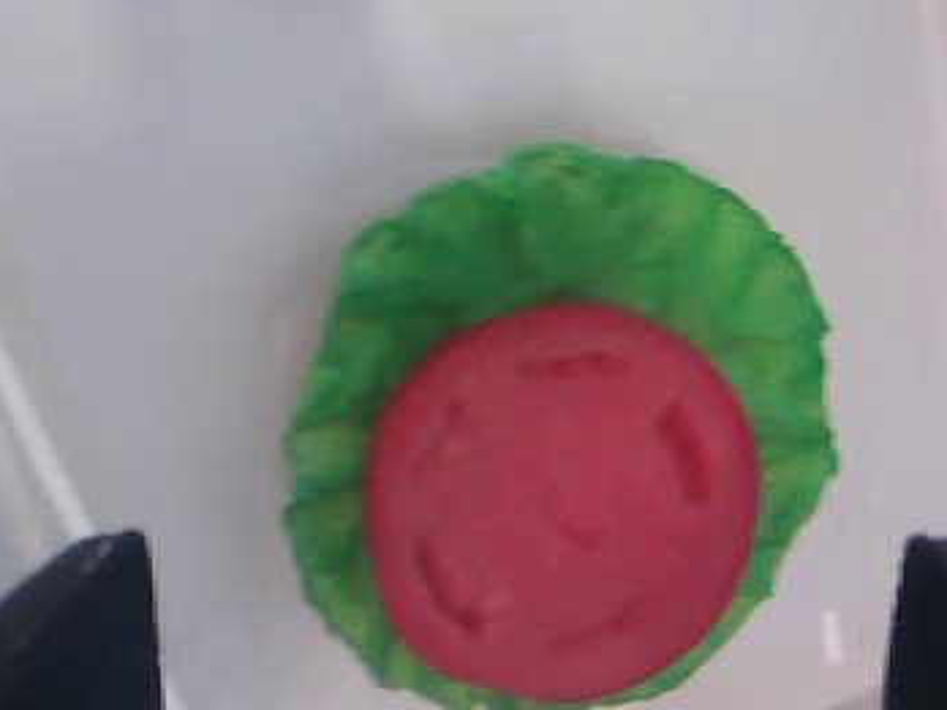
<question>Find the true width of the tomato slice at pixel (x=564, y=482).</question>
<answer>8.1 cm</answer>
